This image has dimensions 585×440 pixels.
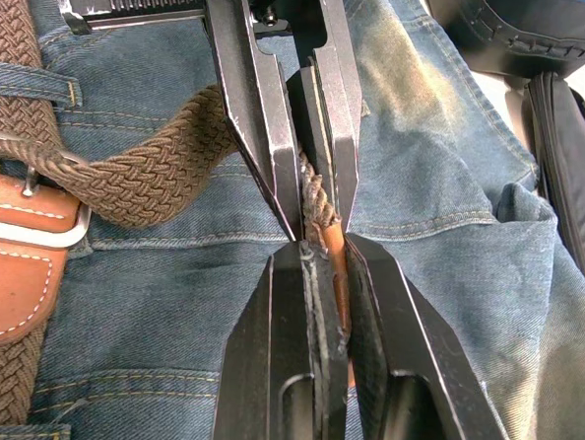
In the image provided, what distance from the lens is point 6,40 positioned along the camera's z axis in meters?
0.161

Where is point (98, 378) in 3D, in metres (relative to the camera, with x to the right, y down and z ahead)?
(-0.066, 0.054, 0.133)

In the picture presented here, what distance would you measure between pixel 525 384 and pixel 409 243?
95 mm

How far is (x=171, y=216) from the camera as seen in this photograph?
0.158 metres

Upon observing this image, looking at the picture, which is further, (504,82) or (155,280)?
(504,82)

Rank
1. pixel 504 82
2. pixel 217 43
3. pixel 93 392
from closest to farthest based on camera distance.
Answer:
pixel 217 43 < pixel 93 392 < pixel 504 82

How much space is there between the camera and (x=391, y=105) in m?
0.271

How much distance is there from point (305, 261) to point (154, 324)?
0.305 feet

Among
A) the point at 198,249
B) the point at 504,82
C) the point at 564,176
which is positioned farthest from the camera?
the point at 504,82

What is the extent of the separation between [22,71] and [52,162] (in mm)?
57

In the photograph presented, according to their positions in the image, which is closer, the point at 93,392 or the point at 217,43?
the point at 217,43

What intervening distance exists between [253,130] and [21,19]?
0.140 meters

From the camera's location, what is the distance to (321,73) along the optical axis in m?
0.106

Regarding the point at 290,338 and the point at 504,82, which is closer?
the point at 290,338

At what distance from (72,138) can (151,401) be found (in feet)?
0.368

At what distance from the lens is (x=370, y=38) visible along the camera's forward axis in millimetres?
286

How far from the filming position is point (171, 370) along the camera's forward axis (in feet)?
0.476

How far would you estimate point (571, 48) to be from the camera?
38.0 cm

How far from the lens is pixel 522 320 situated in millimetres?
215

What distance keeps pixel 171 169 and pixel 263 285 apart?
84mm

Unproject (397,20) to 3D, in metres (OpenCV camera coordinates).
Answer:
(0.076, -0.145, 0.277)

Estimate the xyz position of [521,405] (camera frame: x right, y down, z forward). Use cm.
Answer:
(11.7, 9.5, 19.5)

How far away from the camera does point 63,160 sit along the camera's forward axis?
13.3 cm
